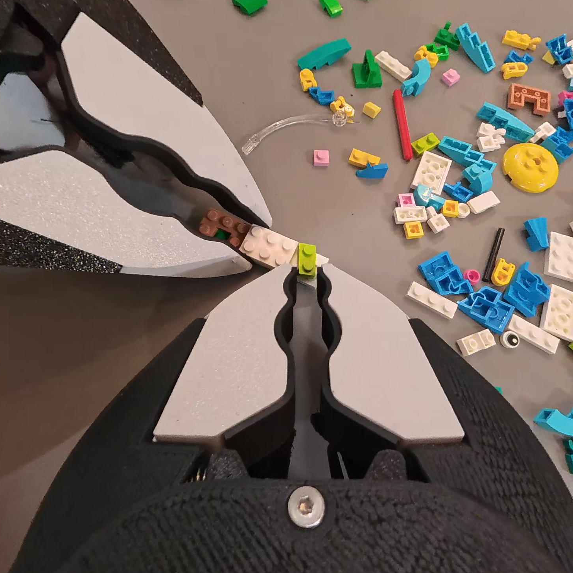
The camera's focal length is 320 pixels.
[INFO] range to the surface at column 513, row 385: 0.139 meters
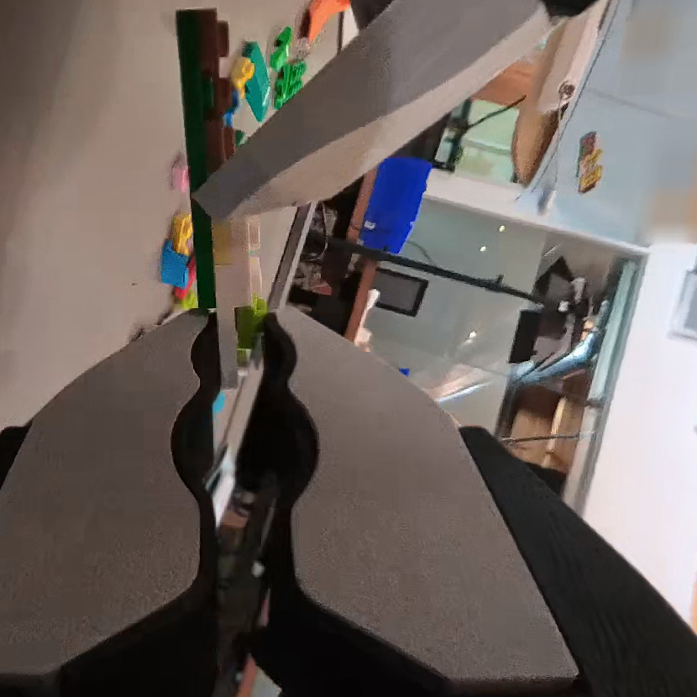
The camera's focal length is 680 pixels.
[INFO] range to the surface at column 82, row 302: 0.149 meters
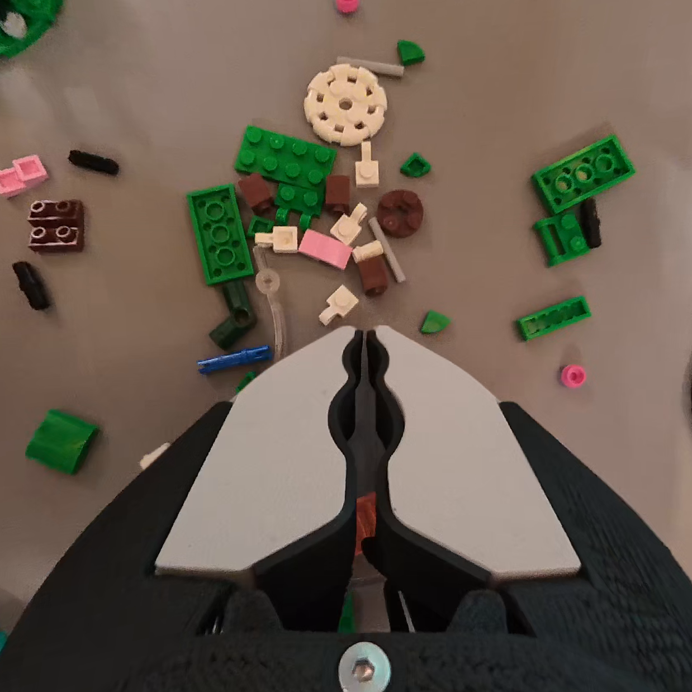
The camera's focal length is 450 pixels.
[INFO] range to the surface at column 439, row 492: 0.073 meters
